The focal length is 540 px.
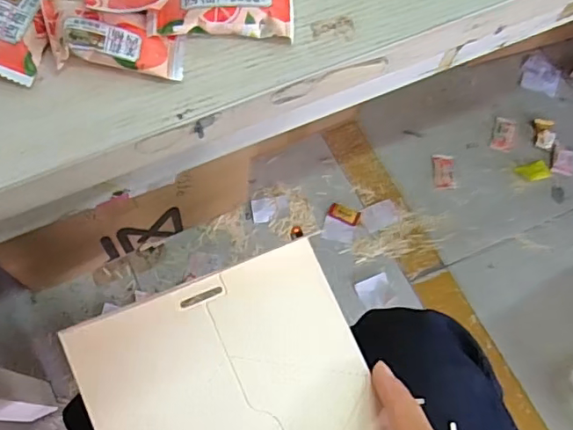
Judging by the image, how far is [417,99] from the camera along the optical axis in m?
1.229

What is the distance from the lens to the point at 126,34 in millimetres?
248

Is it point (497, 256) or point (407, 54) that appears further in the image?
point (497, 256)

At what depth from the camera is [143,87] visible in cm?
25.2

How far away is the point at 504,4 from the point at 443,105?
966 millimetres

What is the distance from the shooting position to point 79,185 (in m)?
0.243

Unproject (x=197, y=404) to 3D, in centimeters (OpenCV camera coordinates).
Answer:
(-3.9, 8.2, 22.4)

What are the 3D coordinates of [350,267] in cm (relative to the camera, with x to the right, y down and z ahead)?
(11.3, 9.8, 101.1)

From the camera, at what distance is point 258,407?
23.5 centimetres

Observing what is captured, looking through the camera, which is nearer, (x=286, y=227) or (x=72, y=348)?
(x=72, y=348)

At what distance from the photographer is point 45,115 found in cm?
23.9

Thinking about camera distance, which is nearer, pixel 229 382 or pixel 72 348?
pixel 72 348

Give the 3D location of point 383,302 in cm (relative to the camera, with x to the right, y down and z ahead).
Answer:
(16.4, 15.3, 96.2)

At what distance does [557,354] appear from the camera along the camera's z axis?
0.984 m

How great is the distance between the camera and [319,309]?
0.850 feet

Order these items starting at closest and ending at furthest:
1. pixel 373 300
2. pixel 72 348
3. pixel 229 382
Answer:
pixel 72 348 < pixel 229 382 < pixel 373 300

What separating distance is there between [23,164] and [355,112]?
95.2 cm

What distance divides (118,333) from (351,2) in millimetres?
203

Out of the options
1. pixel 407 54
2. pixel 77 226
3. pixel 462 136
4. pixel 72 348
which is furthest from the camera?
pixel 462 136

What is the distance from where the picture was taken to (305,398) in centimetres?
24.4

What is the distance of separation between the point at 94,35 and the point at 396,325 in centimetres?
33.3

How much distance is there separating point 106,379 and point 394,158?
0.935 metres

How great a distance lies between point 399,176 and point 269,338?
867 mm
